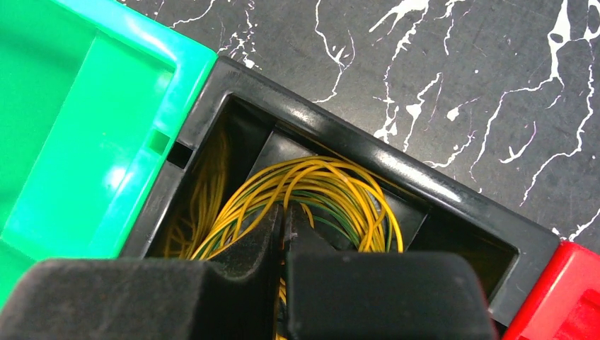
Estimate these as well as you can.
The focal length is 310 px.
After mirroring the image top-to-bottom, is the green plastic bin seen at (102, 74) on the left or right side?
left
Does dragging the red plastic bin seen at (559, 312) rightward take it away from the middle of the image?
yes
